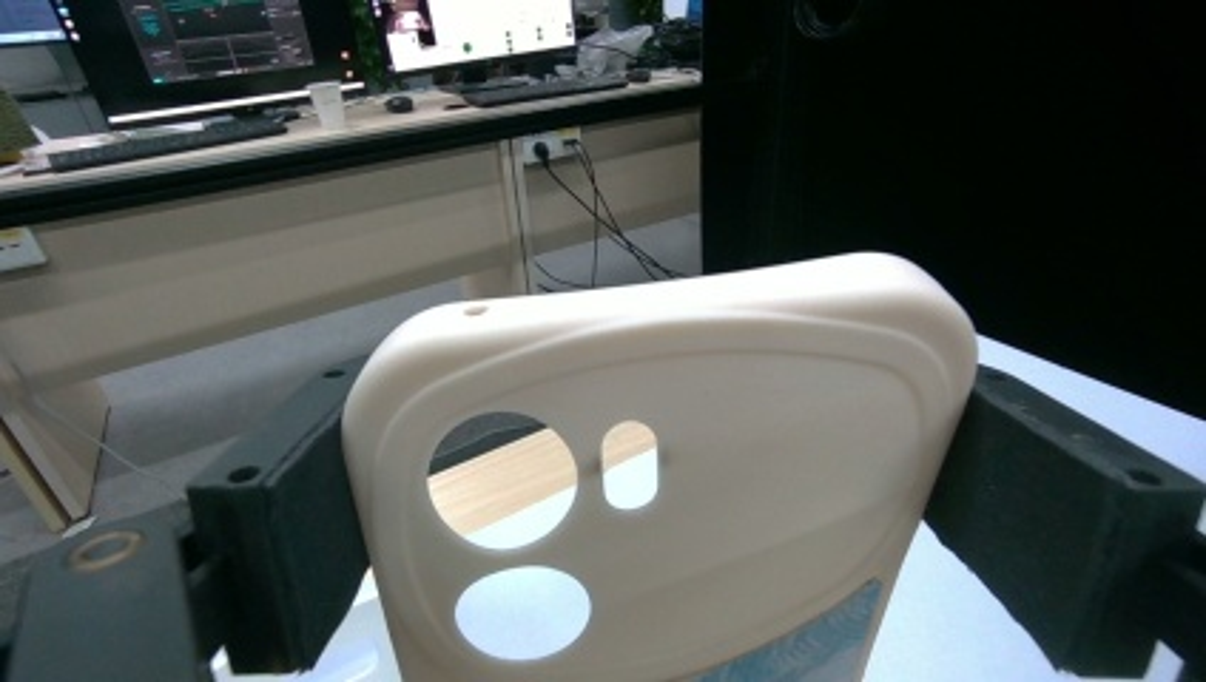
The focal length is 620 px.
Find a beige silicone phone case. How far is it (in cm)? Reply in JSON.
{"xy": [789, 367], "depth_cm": 7.6}
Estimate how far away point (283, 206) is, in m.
1.403
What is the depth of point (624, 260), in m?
2.396
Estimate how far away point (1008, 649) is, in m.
0.325
